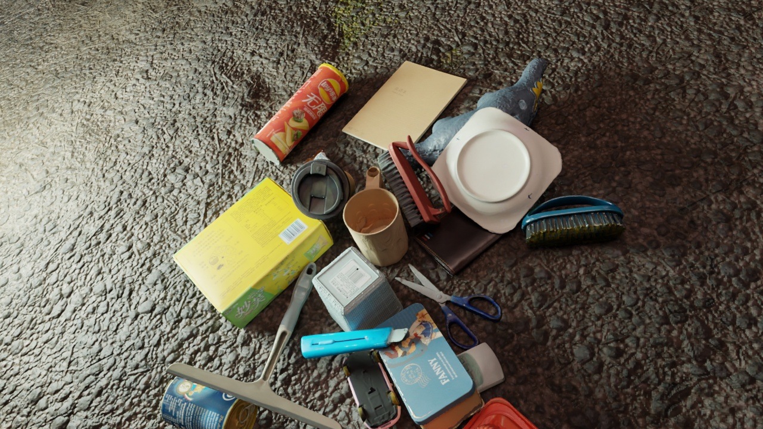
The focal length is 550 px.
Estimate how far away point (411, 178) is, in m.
0.823
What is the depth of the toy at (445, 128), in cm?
92.1
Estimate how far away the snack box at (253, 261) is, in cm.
89.5
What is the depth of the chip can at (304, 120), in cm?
104.9
